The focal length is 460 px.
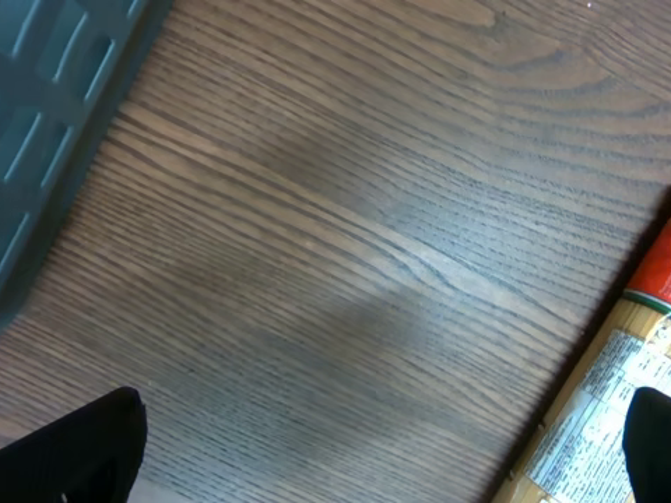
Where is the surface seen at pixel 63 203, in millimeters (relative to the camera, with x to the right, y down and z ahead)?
(-121, -22, 214)

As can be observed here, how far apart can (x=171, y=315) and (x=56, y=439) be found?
15.4cm

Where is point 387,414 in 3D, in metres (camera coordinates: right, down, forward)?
(0.026, 0.080, 0.222)

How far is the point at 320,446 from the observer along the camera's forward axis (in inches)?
8.79

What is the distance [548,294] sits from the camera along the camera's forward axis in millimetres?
221

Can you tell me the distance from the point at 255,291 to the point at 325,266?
36 mm

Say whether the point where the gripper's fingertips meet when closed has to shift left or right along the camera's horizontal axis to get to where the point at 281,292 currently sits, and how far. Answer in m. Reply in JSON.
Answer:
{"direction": "left", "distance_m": 0.034}

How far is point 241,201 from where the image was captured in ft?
0.74

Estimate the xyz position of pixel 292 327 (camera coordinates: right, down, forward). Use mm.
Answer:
(-20, 37, 224)

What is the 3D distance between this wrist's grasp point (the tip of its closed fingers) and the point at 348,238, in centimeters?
13.5

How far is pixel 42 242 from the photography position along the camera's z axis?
212 millimetres

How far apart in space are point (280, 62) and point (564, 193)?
156mm

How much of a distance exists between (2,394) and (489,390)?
234 mm

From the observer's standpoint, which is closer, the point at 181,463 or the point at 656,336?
the point at 656,336

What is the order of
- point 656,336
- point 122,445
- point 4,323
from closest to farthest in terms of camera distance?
point 122,445
point 656,336
point 4,323

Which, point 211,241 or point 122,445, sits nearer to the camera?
point 122,445

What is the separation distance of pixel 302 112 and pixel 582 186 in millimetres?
146

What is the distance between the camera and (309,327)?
223 mm

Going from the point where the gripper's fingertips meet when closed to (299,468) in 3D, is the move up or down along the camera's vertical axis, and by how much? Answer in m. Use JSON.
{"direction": "down", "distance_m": 0.072}

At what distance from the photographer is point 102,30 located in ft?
0.55

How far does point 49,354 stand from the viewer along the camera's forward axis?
227mm

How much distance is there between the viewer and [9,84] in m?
0.14

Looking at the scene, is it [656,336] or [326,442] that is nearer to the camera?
[656,336]

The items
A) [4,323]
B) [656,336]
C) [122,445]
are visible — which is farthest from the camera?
[4,323]

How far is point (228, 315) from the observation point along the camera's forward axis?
224 millimetres

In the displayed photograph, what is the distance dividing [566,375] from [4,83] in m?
0.25

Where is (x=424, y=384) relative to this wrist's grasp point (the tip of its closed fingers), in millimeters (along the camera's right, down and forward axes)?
(36, 32, 127)
